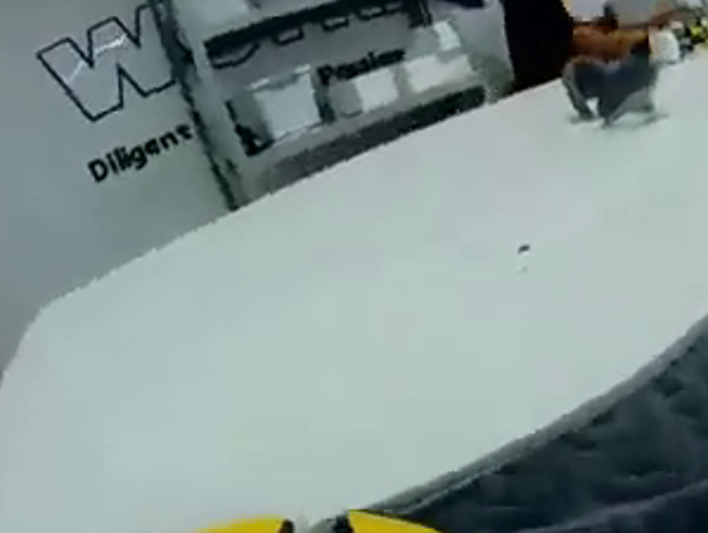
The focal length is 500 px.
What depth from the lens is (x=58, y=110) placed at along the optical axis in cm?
197.5

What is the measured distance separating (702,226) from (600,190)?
128mm

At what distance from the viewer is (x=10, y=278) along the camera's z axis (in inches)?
77.49

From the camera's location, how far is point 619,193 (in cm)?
40.3

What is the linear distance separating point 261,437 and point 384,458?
0.263 ft

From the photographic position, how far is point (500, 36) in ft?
4.987

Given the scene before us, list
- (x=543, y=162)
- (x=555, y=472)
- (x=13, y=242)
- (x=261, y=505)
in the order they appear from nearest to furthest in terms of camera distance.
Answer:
(x=555, y=472), (x=261, y=505), (x=543, y=162), (x=13, y=242)

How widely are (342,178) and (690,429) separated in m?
0.692

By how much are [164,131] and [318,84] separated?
84.7 centimetres

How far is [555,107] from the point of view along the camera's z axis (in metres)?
0.816

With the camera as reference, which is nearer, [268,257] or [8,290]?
[268,257]

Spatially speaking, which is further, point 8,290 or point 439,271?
point 8,290

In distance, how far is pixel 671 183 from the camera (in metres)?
0.385

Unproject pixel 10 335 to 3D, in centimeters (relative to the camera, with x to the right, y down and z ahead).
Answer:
(-166.8, 32.0, 200.3)

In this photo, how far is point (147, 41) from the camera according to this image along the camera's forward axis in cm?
210.9

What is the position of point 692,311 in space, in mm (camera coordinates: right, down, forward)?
(189, 23, 232)

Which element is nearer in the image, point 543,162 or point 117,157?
point 543,162

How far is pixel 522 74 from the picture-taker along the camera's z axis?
1456mm

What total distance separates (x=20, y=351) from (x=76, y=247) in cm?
181.3

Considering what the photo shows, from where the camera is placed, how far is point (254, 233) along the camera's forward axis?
0.673m

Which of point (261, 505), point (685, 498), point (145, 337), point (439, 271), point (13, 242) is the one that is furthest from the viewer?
point (13, 242)

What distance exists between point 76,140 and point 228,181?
0.780 meters

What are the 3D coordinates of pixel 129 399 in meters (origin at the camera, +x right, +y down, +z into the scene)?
(-0.177, 0.104, 0.356)
